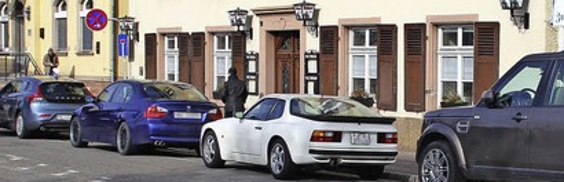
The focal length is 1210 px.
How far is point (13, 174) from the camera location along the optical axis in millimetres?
17279

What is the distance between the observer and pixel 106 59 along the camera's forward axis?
35.9 metres

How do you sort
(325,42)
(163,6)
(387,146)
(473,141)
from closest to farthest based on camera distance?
(473,141), (387,146), (325,42), (163,6)

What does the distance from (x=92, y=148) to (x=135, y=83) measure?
7.57 feet

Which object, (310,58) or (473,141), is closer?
(473,141)

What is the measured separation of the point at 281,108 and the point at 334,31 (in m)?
8.67

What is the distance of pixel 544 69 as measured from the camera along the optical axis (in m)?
12.9

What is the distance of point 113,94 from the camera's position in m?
22.1

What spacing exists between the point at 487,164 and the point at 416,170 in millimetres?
5094

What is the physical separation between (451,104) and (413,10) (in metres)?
2.37

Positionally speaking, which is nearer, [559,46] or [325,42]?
[559,46]

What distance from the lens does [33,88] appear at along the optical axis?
25.8 meters

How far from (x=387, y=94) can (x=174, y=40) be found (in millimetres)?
9739

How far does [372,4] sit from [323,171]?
6.60m

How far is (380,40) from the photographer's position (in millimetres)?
24398

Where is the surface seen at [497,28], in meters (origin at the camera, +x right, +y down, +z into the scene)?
(3.81, -1.11, 21.56)

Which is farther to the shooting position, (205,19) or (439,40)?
(205,19)

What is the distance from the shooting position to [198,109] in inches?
817

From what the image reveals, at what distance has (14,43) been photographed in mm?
42740

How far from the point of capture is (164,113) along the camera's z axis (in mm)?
20520

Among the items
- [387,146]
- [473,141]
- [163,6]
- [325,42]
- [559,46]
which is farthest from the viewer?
[163,6]

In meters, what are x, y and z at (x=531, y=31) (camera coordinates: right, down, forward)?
(4.28, -1.03, 20.89)

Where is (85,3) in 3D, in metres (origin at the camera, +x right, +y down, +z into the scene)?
(-6.12, -2.73, 37.51)
